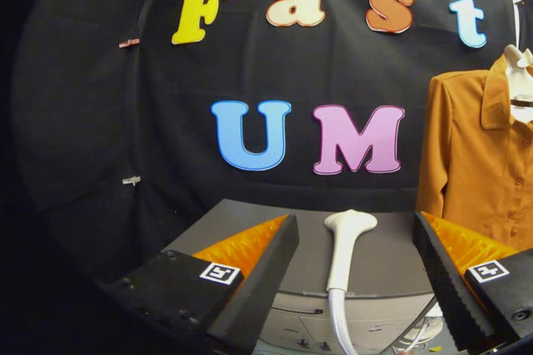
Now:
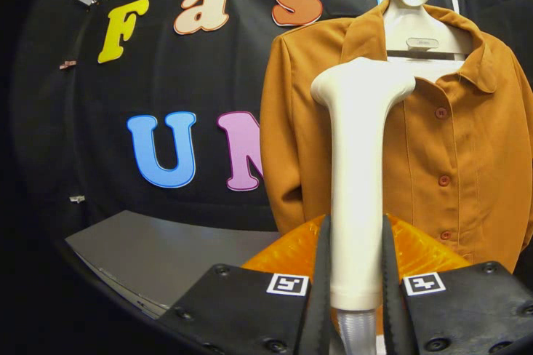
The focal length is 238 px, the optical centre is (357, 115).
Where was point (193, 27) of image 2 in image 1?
[288, 20]
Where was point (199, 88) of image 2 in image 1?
[295, 80]
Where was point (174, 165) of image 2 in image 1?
[262, 150]
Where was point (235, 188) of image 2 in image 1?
[319, 172]
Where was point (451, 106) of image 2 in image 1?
[532, 139]
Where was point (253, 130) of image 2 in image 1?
[347, 123]
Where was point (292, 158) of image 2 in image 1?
[444, 167]
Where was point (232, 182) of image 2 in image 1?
[318, 167]
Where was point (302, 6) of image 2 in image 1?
[394, 15]
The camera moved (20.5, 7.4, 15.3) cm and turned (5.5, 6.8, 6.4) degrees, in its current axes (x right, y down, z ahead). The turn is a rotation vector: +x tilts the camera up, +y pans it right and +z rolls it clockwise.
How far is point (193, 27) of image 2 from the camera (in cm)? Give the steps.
Match in image 1: (288, 20)
Lens distortion: too large to triangulate
Depth by eye ≈ 68.3 cm
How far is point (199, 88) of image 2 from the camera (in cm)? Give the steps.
Match in image 1: (295, 80)
Lens distortion: too large to triangulate
Depth by eye ≈ 69.8 cm
